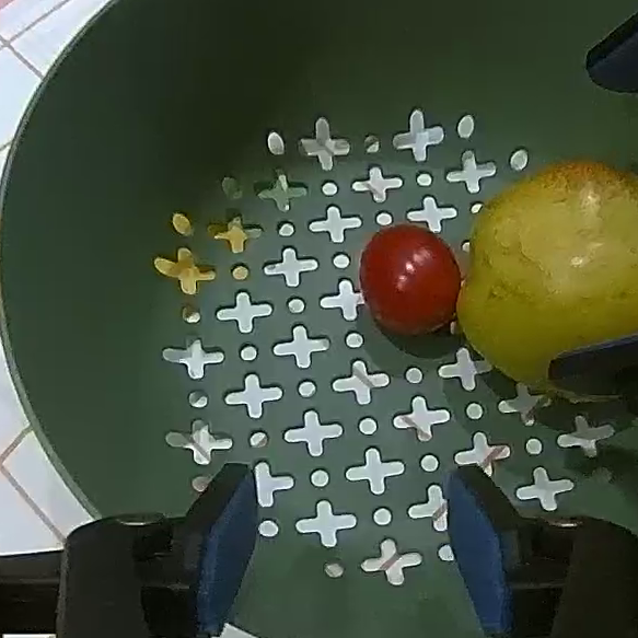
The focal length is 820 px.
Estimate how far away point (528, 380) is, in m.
0.208
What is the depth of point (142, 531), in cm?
10.5
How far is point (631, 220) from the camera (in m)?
0.194
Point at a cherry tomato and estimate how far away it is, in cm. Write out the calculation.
Location: (410, 276)
Edges: (410, 224), (410, 333)
Apparent size = 333 - 224 = 109 px
Physical size: about 3.1 cm
Depth = focal length * physical size / apparent size = 820 * 3.1 / 109 = 23.3 cm
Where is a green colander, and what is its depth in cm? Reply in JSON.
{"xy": [337, 68], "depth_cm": 25.3}
